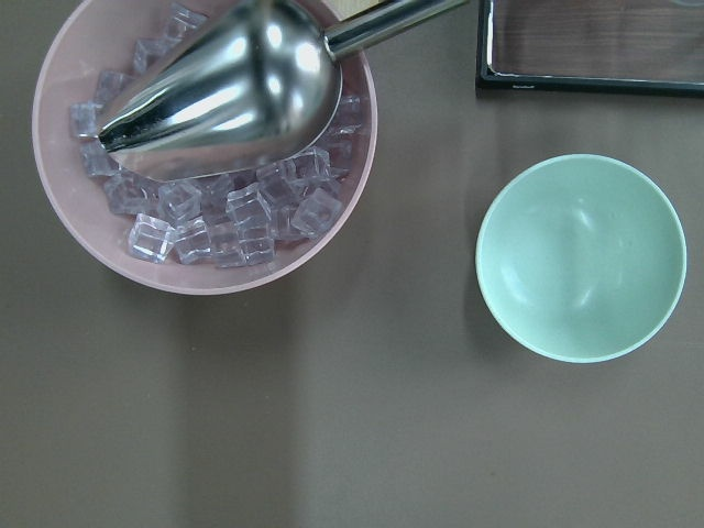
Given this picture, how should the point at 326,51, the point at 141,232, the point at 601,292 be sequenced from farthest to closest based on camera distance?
the point at 601,292, the point at 141,232, the point at 326,51

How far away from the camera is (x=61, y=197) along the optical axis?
0.300m

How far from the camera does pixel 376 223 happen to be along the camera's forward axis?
0.388 m

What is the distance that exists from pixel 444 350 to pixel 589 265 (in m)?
0.124

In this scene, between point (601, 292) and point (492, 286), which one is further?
point (601, 292)

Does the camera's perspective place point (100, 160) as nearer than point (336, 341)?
Yes

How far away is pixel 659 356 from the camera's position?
38.4 cm

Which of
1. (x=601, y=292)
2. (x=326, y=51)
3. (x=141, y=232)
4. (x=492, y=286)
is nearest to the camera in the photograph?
(x=326, y=51)

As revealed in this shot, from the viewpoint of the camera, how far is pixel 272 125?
0.288 meters

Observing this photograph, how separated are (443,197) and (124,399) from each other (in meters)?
0.288

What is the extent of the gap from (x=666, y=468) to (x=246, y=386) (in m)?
0.322

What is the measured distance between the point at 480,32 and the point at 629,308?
0.749 ft

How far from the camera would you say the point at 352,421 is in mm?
385

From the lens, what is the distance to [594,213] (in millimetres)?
371

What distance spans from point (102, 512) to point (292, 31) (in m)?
0.370

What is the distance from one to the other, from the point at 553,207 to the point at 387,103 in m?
0.146

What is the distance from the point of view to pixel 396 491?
38.4 cm

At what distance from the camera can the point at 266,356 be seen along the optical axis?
1.270 ft

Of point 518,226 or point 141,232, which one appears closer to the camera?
point 141,232

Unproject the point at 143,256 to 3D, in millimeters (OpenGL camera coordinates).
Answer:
(-132, 4, -320)

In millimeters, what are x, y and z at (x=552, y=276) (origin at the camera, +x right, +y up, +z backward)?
(149, -11, -380)

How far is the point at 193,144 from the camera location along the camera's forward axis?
29.9 centimetres

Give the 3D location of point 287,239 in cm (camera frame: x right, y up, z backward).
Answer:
(-4.3, 1.5, -33.6)
